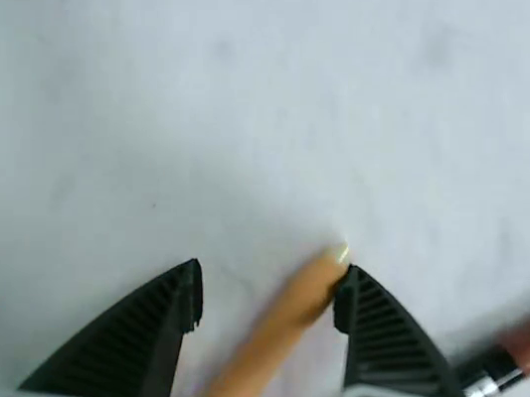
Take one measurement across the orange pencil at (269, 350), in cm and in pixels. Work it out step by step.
Physical span: about 1.5 cm
Edges: (248, 333), (284, 361)
Span in pixels = sqrt((284 - 248)^2 + (361 - 333)^2) = 46 px
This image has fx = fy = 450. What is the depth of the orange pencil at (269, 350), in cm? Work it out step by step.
Depth = focal length * physical span / span in pixels = 450 * 1.5 / 46 = 14.7 cm
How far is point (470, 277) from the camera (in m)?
0.139
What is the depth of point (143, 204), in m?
0.152
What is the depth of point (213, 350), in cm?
15.2
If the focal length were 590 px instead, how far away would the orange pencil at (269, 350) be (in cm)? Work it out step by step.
Depth = focal length * physical span / span in pixels = 590 * 1.5 / 46 = 19.2 cm
